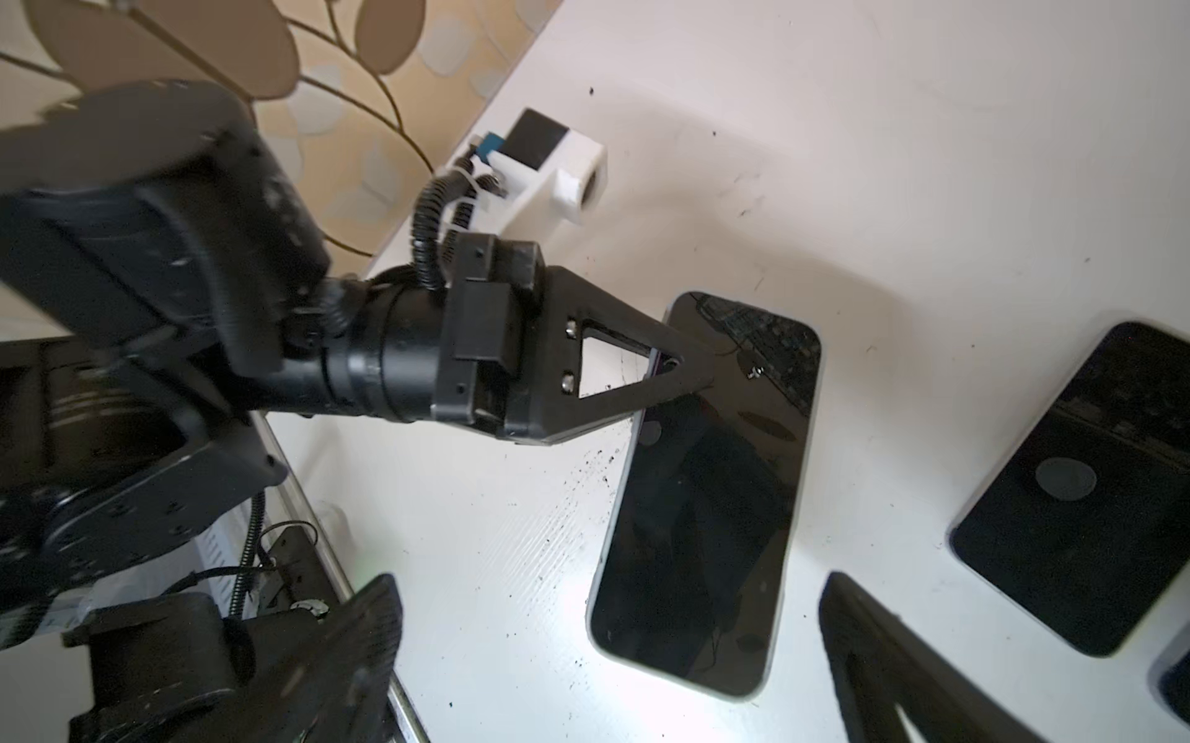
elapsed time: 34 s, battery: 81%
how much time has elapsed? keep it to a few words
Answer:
34 seconds
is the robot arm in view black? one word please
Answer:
yes
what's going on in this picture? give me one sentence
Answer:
a black robot arm reaches its gripper over a dark, glossy phone-like slab on a white table, with more dark slabs off to the right.
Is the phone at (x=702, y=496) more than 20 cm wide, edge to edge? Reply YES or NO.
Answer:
NO
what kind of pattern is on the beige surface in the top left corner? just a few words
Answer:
leaves and branching stems
